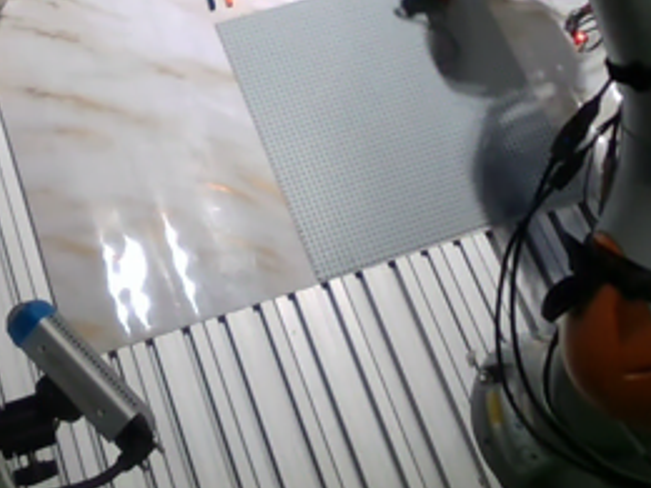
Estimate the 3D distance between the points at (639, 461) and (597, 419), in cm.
19.6
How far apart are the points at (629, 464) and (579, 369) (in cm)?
23.1
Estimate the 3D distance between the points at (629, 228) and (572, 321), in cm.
9.9
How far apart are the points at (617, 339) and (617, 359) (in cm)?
1.8
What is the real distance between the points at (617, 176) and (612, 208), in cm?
2.9
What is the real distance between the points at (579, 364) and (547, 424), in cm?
21.8
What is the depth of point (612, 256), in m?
0.965
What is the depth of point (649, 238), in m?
0.940
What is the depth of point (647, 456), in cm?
113.1
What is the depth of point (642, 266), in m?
0.943
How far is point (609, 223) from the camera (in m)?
0.977
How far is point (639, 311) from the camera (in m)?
0.946
